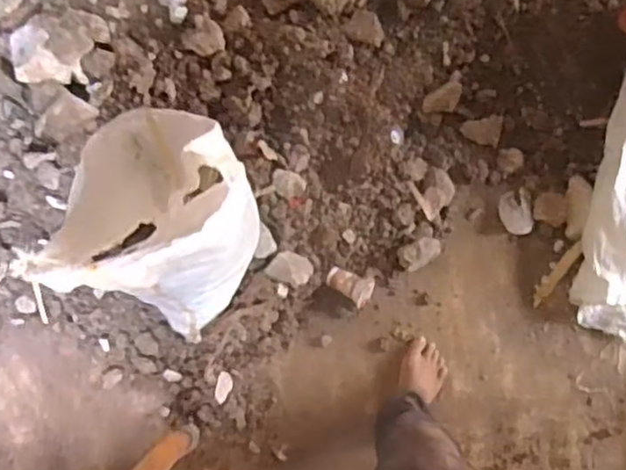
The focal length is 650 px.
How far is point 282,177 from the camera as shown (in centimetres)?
134.2

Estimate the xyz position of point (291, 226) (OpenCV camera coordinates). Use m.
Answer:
(-0.034, -0.009, 1.335)

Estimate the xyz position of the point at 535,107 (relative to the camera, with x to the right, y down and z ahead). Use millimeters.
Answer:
(469, -262, 1352)

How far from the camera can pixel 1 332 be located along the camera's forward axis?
130.4 centimetres

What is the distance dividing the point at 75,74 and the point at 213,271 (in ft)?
1.628

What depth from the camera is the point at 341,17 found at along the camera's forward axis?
52.63 inches

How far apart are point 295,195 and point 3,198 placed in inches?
20.80

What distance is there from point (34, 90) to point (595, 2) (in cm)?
105.3

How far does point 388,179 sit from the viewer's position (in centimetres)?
132.6

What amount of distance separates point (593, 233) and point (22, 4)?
45.38 inches

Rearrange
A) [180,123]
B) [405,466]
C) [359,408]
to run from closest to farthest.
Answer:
1. [405,466]
2. [180,123]
3. [359,408]

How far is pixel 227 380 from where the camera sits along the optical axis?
1.309m

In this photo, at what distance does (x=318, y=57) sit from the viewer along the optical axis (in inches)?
52.14

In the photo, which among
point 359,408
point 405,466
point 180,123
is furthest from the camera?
point 359,408

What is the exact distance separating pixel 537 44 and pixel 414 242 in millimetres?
463

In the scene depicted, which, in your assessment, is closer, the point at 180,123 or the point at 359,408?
the point at 180,123

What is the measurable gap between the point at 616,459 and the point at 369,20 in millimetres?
1041

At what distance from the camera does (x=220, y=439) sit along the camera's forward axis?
1294 millimetres

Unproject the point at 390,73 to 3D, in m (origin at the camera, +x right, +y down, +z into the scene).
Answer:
(0.162, -0.306, 1.326)

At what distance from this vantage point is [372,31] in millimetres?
1331

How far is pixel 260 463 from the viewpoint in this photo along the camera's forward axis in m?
1.301

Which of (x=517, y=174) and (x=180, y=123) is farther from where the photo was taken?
(x=517, y=174)
